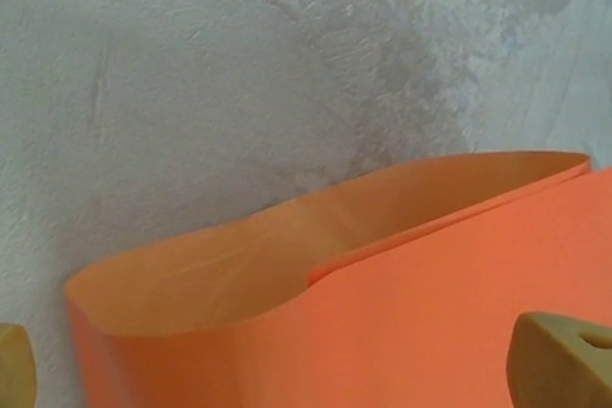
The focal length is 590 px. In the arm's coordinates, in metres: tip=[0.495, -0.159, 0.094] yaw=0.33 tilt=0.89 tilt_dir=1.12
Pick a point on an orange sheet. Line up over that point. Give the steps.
Orange sheet: at (312, 345)
Where the gripper would land: (202, 327)
Offset right in the image ≈ 0.022 m
Offset up in the image ≈ -0.006 m
Image right, in the arm's axes = (cos(yaw), sin(yaw)) = (cos(0.33), sin(0.33)) = (0.946, 0.324)
Image up, in the arm's axes = (-sin(yaw), cos(yaw)) = (-0.324, 0.946)
Move = offset right × image right + offset up × image up = 0.022 × (0.946, 0.324) + (-0.006) × (-0.324, 0.946) = (0.023, 0.001) m
Target = tip + move = (0.495, -0.159) + (0.023, 0.001) = (0.518, -0.158) m
Distance to move = √(0.023² + 0.001²) = 0.023 m
Lined up to begin with (within 0.02 m)? 0.023 ≥ 0.02, so no
